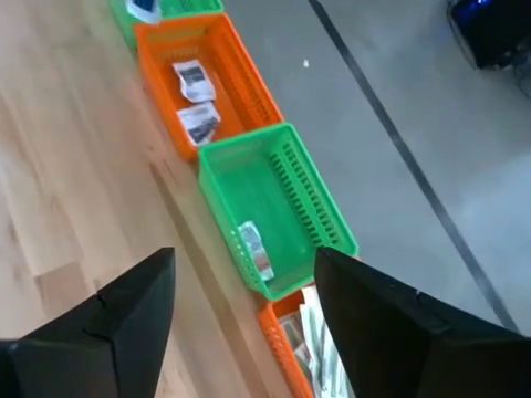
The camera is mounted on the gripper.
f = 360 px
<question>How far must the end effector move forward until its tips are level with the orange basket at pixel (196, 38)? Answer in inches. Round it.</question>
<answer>approx. 14 in</answer>
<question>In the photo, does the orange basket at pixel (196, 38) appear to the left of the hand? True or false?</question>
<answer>true</answer>
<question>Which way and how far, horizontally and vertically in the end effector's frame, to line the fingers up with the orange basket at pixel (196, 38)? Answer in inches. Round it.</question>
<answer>left: 1 in, up: 3 in</answer>
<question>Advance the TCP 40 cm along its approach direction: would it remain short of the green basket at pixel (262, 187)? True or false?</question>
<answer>false</answer>
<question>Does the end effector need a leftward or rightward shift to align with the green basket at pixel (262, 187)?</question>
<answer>right</answer>
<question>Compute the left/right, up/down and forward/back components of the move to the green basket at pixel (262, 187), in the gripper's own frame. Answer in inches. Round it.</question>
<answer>right: 2 in, down: 3 in, forward: 11 in</answer>
